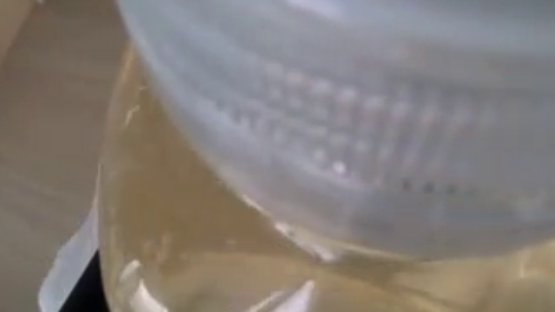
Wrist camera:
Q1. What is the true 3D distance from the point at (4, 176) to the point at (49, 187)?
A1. 7.5 cm.

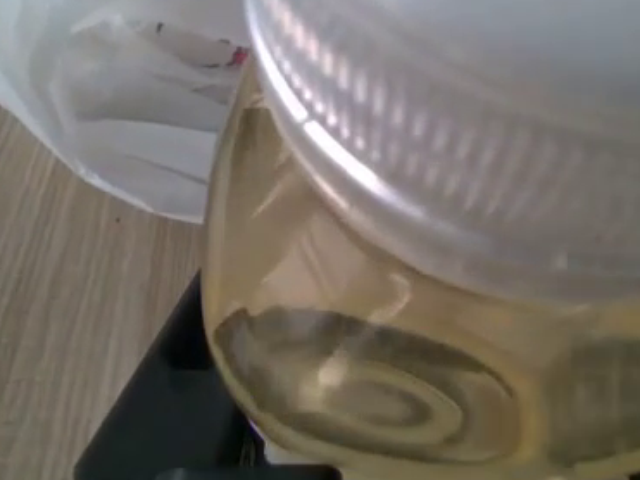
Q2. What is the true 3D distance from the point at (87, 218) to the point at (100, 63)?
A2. 10.2 cm.

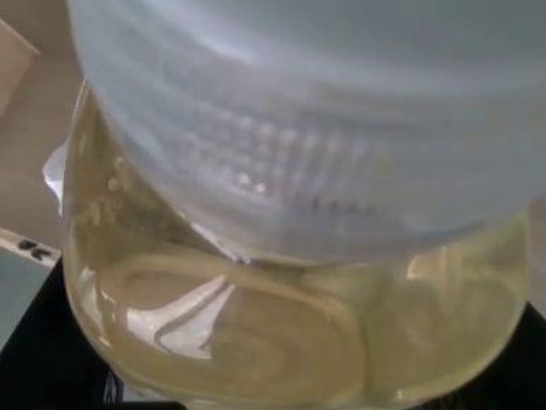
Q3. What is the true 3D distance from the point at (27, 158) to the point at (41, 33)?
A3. 26.7 cm.

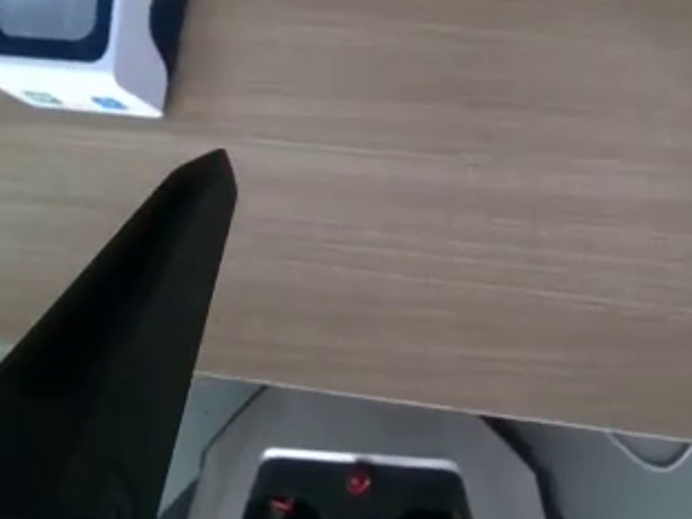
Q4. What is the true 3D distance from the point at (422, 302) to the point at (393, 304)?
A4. 1.6 cm.

